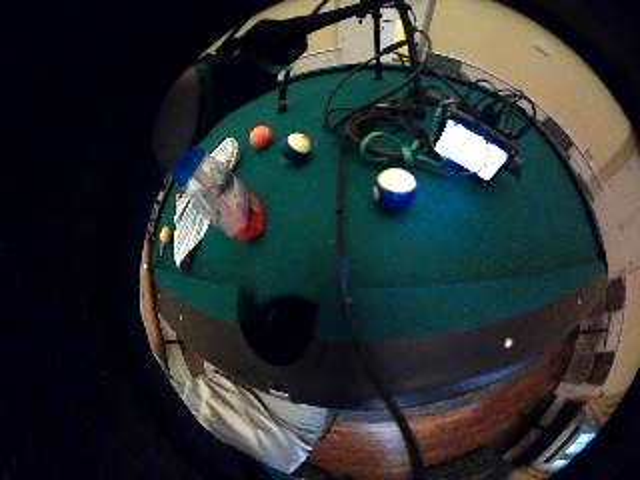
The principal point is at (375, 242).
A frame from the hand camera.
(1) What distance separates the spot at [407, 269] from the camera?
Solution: About 8.6 inches from the camera.
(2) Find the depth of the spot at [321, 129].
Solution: The depth is 12.7 inches.
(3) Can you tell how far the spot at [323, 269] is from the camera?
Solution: It's about 8.5 inches away.
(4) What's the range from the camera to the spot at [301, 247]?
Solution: The spot at [301, 247] sits about 8.9 inches away.
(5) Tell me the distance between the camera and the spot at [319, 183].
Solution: I'd estimate 10.2 inches.
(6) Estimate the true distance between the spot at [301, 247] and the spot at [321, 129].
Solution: Looks like 11.8 inches.
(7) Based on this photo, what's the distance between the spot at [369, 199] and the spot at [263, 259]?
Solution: I get 7.6 inches.
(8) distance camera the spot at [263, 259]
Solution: Roughly 8.5 inches.
